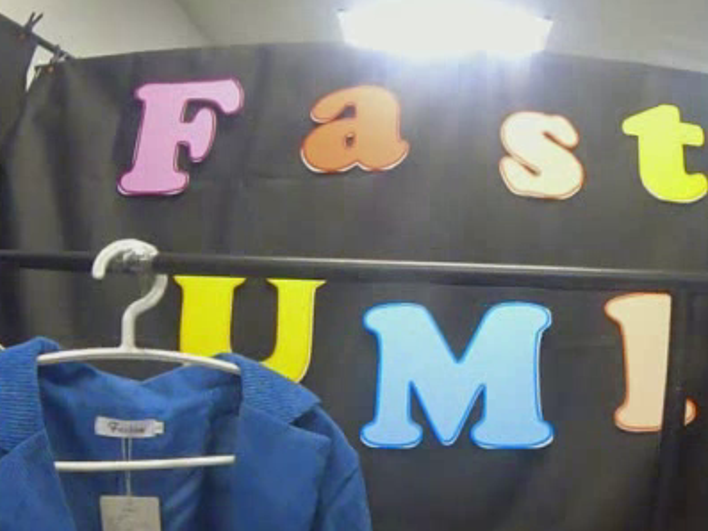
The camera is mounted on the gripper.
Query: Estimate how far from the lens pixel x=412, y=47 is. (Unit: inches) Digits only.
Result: 51.5
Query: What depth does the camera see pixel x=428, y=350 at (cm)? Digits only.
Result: 103.0
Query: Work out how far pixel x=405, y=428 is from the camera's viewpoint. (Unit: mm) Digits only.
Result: 986
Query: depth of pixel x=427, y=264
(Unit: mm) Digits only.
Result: 411
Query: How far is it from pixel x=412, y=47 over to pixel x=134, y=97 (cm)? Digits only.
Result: 70.5
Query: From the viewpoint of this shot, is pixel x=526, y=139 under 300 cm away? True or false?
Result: true
